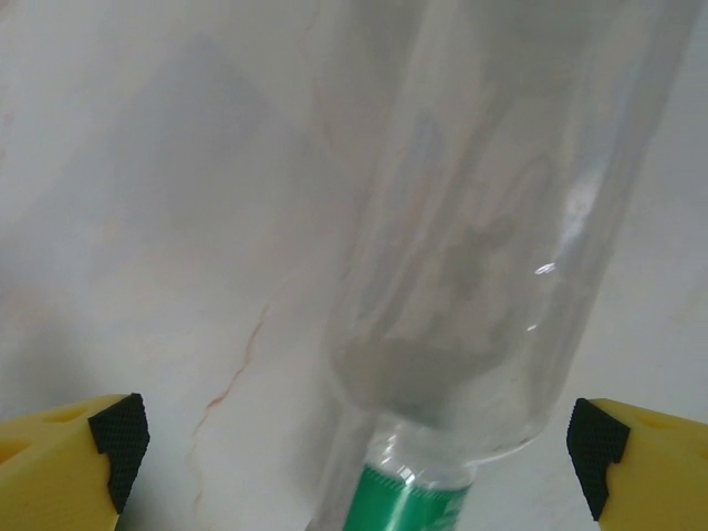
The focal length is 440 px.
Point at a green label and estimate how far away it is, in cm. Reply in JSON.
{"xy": [387, 503], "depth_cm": 10.9}
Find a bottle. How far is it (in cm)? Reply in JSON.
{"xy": [527, 107], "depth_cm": 15.3}
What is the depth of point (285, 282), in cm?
17.2
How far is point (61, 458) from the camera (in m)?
0.07
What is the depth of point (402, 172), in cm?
16.3
